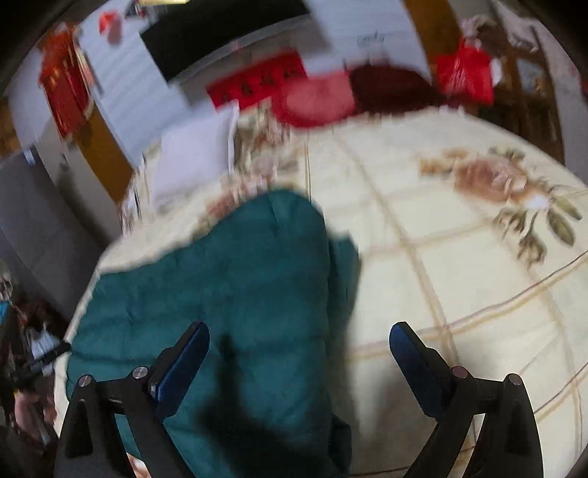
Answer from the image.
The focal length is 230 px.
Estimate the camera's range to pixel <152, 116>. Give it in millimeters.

877 mm

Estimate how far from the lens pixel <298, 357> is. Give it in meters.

0.116 m

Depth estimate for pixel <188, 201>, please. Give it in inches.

26.9 in

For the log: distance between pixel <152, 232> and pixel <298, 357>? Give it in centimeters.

71.2 cm

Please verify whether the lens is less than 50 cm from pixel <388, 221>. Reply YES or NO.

YES

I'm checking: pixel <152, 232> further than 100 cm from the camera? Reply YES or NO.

NO

